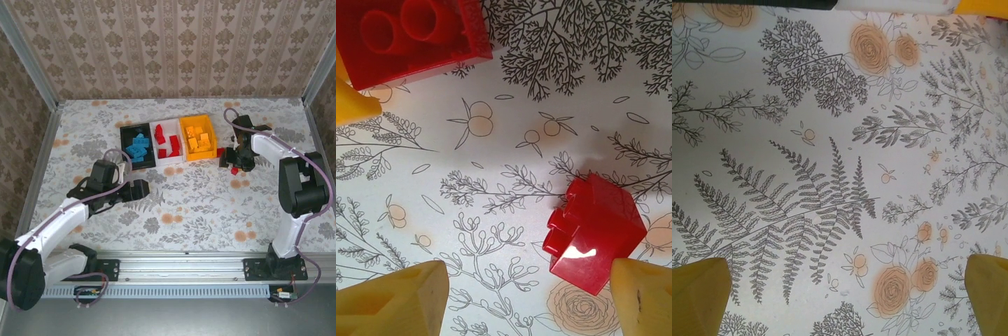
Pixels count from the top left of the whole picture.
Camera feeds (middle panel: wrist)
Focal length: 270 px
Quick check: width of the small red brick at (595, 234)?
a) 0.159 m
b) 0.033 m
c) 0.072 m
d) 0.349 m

b

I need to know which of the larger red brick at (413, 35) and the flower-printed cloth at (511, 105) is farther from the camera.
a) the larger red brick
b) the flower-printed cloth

b

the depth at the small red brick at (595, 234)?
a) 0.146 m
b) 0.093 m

b

